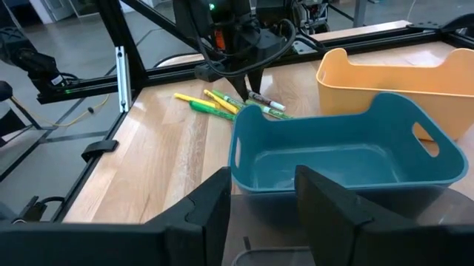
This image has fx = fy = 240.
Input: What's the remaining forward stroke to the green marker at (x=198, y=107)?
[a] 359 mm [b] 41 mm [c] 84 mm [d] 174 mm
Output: a
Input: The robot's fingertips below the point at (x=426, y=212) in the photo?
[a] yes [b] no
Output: b
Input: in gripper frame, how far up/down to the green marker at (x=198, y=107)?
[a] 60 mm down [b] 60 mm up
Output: a
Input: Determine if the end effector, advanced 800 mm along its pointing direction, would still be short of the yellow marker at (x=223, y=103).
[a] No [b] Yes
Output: a
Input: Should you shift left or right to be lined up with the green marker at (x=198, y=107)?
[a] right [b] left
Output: b
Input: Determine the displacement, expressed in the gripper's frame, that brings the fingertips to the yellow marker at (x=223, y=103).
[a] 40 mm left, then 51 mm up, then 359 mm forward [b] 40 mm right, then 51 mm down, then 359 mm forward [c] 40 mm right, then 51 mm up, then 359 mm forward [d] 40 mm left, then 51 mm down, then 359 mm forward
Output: d
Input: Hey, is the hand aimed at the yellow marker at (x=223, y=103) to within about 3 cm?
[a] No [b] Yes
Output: a
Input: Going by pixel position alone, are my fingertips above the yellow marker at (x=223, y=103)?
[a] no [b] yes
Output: a
